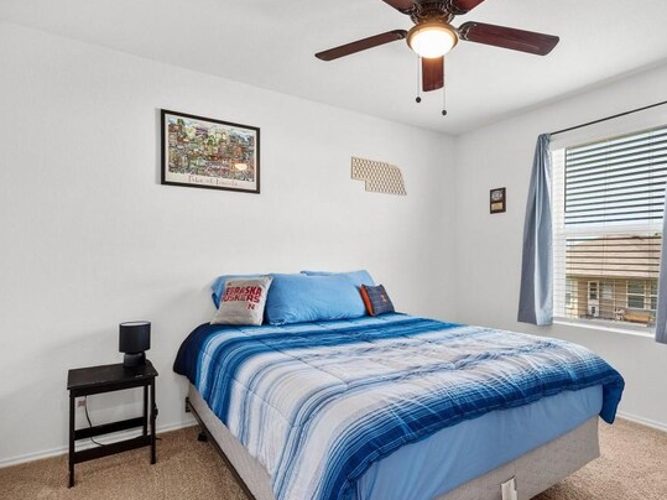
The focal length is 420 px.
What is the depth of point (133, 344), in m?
2.467
